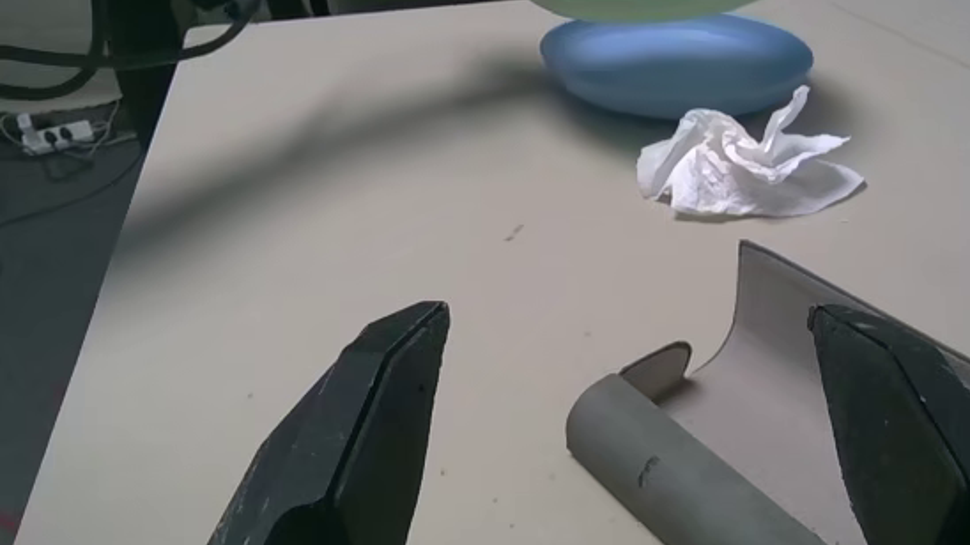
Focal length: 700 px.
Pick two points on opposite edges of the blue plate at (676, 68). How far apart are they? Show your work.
Physical size ≈ 17.7 cm
Edge pixels: (549, 75), (812, 62)
Size in pixels = √((812 - 549)² + (75 - 62)²) = 263 px
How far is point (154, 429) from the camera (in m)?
0.24
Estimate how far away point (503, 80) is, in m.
0.51
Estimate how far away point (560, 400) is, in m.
0.25
